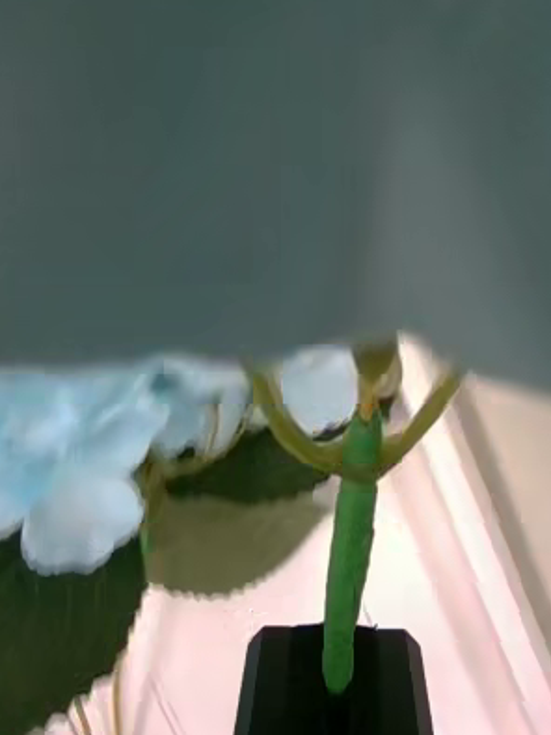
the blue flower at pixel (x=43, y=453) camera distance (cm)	22.6
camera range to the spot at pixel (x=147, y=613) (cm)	36.8
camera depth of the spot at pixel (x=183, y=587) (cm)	35.9
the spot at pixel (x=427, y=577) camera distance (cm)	34.5
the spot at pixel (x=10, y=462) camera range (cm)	22.6
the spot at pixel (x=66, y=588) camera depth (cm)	24.1
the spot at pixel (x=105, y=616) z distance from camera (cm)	24.4
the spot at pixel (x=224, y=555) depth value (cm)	35.0
